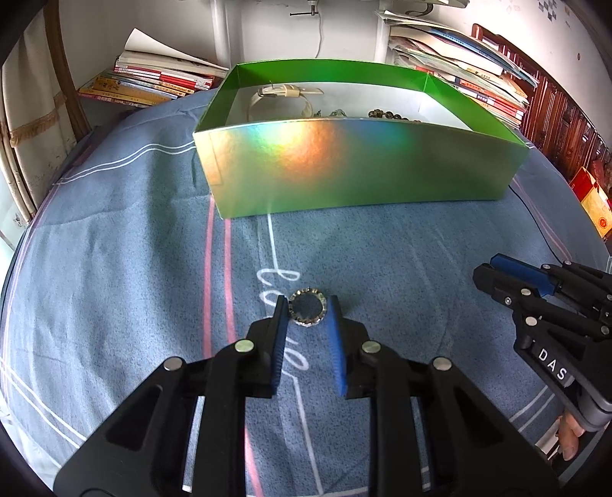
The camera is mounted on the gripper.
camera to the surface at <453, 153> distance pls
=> 13.4 centimeters
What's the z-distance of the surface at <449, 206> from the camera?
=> 17.6 centimeters
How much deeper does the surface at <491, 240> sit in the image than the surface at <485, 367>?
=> 5.7 centimeters
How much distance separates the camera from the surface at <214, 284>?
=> 13.6 centimeters
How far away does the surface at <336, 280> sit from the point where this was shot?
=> 13.9 centimeters
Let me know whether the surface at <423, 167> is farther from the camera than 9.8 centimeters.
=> Yes
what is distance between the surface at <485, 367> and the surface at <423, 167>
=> 14.2 centimeters
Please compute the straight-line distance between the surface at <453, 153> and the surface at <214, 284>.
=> 18.4 centimeters
